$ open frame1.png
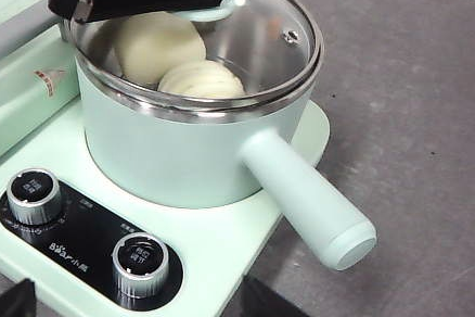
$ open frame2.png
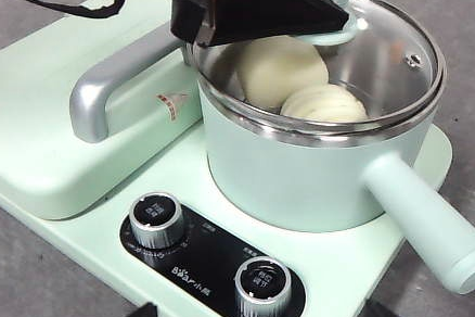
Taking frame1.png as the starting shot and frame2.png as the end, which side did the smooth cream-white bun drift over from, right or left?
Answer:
Left.
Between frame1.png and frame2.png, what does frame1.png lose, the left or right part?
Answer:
Left.
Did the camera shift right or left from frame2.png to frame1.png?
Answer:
Right.
